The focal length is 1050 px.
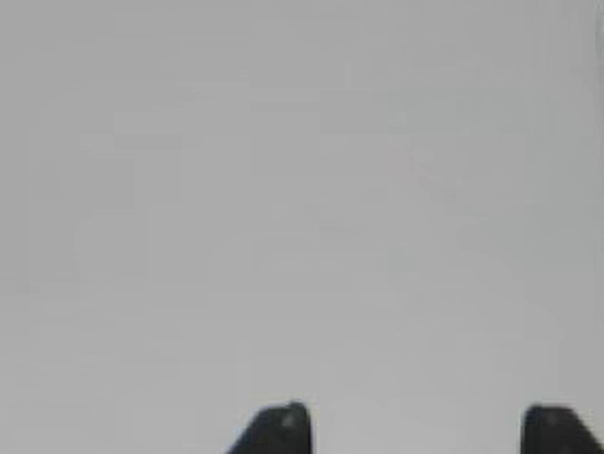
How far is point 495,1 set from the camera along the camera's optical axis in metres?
0.514

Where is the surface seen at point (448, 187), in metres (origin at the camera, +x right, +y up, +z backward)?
(0.062, 0.017, -0.441)

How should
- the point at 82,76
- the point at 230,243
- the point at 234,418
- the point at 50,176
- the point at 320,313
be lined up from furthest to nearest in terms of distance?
the point at 82,76 > the point at 50,176 > the point at 230,243 > the point at 320,313 > the point at 234,418

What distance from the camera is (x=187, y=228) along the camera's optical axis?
443 millimetres

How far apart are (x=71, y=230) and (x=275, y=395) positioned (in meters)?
0.122

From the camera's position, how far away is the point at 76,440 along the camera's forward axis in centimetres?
38.7

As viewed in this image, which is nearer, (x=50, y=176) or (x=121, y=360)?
(x=121, y=360)

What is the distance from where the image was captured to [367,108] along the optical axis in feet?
1.562

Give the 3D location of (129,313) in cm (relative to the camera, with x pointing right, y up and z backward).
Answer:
(-6.7, -3.4, -41.9)

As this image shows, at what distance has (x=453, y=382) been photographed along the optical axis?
382 mm

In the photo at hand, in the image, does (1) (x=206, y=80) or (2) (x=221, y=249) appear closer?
(2) (x=221, y=249)

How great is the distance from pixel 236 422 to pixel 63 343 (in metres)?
0.079

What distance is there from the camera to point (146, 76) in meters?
0.506

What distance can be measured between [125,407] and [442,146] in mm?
173

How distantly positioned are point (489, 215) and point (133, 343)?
0.151m

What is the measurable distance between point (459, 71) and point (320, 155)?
0.265 ft

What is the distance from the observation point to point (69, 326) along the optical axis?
1.373 ft

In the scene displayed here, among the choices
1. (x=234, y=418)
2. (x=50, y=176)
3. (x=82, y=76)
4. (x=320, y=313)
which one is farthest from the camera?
(x=82, y=76)

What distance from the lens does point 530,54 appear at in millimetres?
487

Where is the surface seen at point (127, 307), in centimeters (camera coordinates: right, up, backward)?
(-6.8, -3.1, -42.1)

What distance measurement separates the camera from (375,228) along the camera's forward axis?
1.417 feet

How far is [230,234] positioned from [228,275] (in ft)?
0.067
